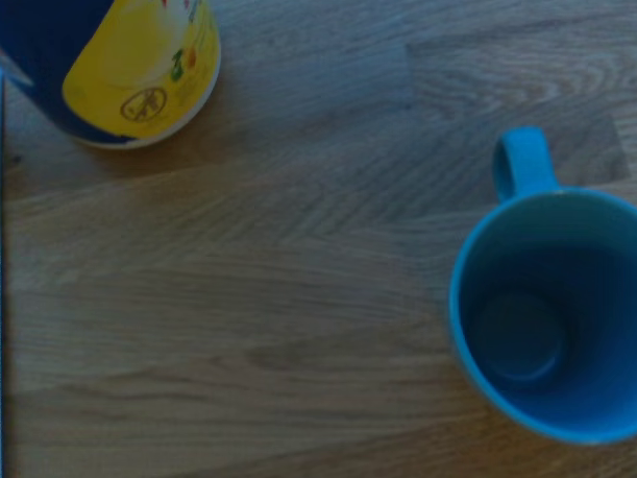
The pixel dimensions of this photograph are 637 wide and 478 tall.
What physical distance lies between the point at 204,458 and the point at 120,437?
0.044 metres

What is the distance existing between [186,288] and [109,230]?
55mm

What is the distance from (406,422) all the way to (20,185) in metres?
0.245

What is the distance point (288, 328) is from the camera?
0.321 metres

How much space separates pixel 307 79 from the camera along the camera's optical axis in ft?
1.183

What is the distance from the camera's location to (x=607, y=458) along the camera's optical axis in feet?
0.965

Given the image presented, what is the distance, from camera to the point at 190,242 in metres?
0.338

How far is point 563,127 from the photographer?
1.115 ft

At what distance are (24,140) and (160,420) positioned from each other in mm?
177

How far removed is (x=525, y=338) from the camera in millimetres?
305

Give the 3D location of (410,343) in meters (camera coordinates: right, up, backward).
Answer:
(0.046, -0.053, -0.315)

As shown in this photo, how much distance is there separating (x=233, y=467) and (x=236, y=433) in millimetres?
15

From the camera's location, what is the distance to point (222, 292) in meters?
0.329

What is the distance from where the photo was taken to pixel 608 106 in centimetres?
34.1

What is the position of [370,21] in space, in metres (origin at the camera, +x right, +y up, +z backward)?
(0.030, 0.127, -0.367)

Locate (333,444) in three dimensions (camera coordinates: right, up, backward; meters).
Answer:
(0.007, -0.100, -0.305)

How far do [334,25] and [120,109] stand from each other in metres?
0.135

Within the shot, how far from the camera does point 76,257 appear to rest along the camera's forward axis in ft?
1.117
